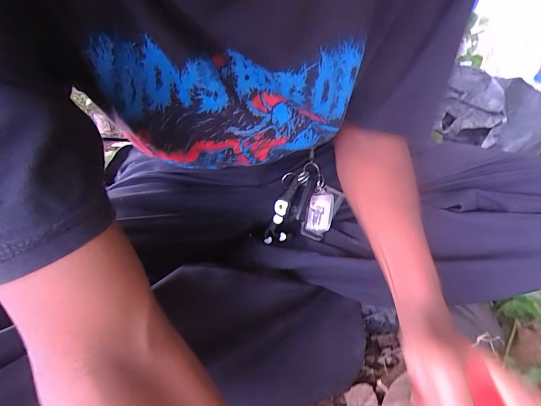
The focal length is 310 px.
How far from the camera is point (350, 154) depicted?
14.35 inches

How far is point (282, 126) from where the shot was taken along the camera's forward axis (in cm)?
30.3

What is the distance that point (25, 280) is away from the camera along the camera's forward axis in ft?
0.45

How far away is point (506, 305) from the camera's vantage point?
0.43 meters

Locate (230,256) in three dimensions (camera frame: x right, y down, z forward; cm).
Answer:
(-5.4, 7.2, 41.9)

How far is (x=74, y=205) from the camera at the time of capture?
0.482 feet

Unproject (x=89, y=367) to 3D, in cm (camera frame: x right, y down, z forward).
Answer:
(-8.4, 7.6, 14.5)

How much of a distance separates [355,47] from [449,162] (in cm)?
22.5

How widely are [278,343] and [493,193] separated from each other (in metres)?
0.27

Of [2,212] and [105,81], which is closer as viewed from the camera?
[2,212]

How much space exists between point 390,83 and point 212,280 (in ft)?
0.84

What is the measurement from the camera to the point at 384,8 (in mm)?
216

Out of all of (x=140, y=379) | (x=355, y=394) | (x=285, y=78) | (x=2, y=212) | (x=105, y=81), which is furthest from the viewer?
(x=355, y=394)

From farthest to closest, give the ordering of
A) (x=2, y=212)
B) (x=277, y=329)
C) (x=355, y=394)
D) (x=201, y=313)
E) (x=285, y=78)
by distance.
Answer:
(x=355, y=394) → (x=277, y=329) → (x=201, y=313) → (x=285, y=78) → (x=2, y=212)

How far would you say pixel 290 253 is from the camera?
402 millimetres

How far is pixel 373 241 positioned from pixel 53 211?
272 mm

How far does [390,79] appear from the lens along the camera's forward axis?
0.29m

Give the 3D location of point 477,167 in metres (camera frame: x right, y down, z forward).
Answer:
(0.239, -0.041, 0.359)

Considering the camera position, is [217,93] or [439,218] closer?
[217,93]

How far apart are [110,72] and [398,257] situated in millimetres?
274

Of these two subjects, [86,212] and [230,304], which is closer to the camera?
[86,212]

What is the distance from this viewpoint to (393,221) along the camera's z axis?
0.30 meters
